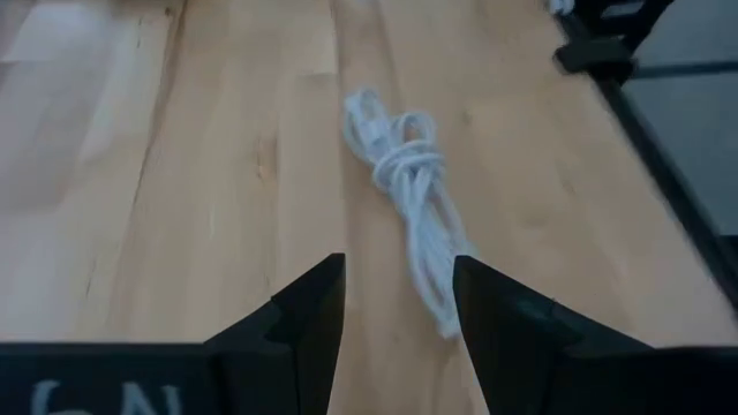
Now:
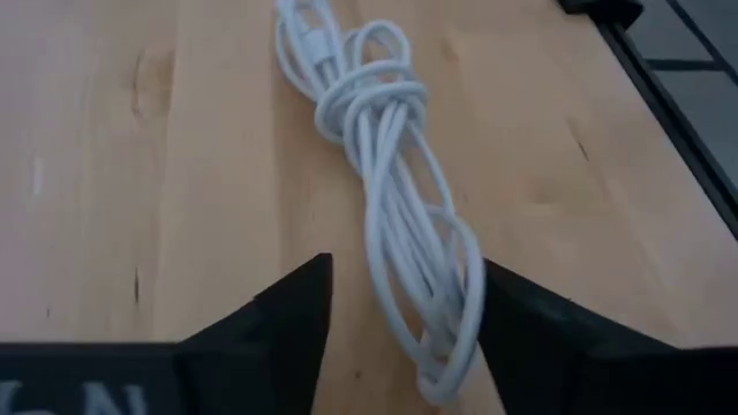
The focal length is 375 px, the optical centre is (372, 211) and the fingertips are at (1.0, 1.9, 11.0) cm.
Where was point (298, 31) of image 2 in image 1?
[360, 121]
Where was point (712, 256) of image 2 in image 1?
[672, 264]
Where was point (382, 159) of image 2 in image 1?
[416, 203]
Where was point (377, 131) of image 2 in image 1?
[413, 185]
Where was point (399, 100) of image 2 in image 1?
[428, 164]
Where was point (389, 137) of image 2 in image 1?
[421, 189]
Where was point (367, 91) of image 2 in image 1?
[406, 159]
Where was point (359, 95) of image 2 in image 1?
[401, 161]
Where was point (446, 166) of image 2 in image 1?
[461, 205]
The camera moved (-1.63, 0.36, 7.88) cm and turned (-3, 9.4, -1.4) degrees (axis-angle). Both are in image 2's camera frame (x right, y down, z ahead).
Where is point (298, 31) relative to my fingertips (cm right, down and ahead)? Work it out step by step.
In image 1: (360, 121)
Lens distortion: small
Corrected for the turn = (360, 121) rotated by (3, -9.4, 1.4) degrees = (299, 97)
Shift in y = 97 - 31 = 66 px
Pixels from centre = 97 - 211 = -114 px
Depth = (focal length * move down - pixels from centre * move ahead) / shift = (375 * 0.36 - (-114) * 7.88) / 66 = (135 - (-898.32)) / 66 = 1033.32 / 66 = 15.7 cm
Right of the camera = (x - centre x) * depth / focal length = (298 - 372) * 15.7 / 375 = -3.1 cm
Down from the camera = (y - centre y) * depth / focal length = (31 - 211) * 15.7 / 375 = -7.5 cm
From the fingertips = (right, down, depth) - fingertips = (-3.1, -7.5, 15.7) - (1.0, 1.9, 11.0) = (-4.1, -9.4, 4.7) cm
Between the fingers? no
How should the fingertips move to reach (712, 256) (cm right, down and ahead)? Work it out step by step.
In image 1: (672, 264)
Lens distortion: small
Corrected for the turn = (672, 264) rotated by (3, -9.4, 1.4) degrees = (580, 245)
Shift in x = 580 - 712 = -132 px
Pixels from centre = 580 - 372 = 208 px
Depth = (focal length * move right - pixels from centre * move ahead) / shift = (375 * (-1.63) - 208 * 7.88) / (-132) = (-611.25 - 1639.04) / (-132) = -2250.29 / (-132) = 17.0 cm
Right of the camera: about 15.7 cm
Down from the camera: about 2.1 cm
From the fingertips = (right, down, depth) - fingertips = (15.7, 2.1, 17.0) - (1.0, 1.9, 11.0) = (14.7, 0.2, 6.0) cm
Between the fingers? no
